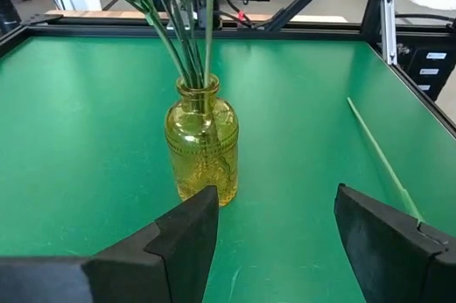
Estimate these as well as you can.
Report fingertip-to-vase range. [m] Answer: Approximately 0.132 m
